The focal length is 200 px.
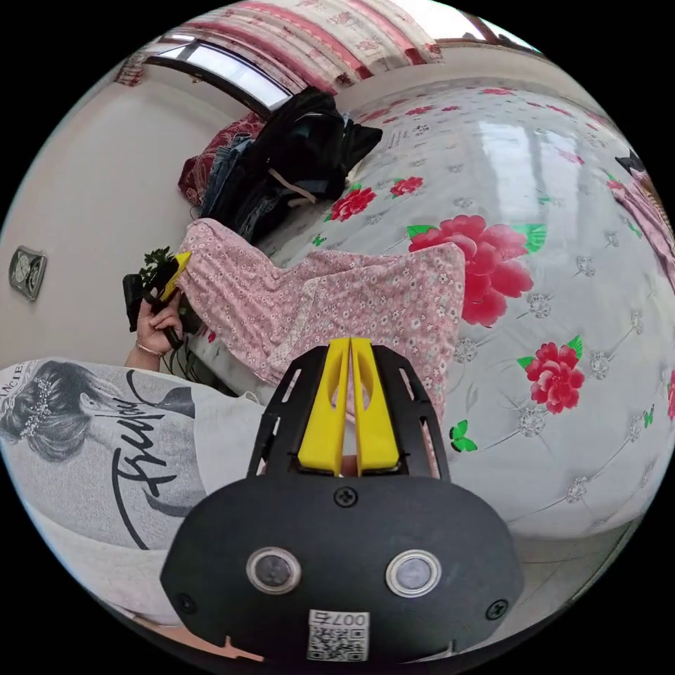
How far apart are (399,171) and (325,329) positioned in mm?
501

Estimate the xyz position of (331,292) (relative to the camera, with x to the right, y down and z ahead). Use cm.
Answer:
(-1.2, -9.8, 36.8)

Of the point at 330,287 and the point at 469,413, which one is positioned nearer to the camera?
the point at 469,413

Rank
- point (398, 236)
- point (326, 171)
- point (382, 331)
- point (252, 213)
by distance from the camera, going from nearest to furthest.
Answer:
point (382, 331)
point (398, 236)
point (326, 171)
point (252, 213)

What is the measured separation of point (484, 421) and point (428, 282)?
192 mm

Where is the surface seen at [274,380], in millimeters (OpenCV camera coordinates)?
(-139, 79, 418)

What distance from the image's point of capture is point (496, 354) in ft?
0.65

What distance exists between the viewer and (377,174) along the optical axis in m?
0.46

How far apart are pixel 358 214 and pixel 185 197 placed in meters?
1.58

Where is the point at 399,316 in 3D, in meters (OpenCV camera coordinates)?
(0.087, -0.040, 0.270)

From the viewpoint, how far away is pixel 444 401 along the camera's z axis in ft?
0.73

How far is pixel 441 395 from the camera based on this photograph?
206mm

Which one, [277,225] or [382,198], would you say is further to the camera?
[277,225]

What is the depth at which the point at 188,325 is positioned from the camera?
91.7cm

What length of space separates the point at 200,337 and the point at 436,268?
1.20 m

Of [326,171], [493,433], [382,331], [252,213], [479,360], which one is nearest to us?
[493,433]

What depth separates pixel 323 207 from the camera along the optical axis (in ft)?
1.89

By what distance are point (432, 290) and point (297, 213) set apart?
0.70 m

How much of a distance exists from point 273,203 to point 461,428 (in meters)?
0.90

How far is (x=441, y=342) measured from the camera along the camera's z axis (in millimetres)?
221

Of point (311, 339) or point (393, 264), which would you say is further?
point (311, 339)

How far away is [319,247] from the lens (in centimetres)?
50.3

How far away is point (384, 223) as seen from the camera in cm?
38.3
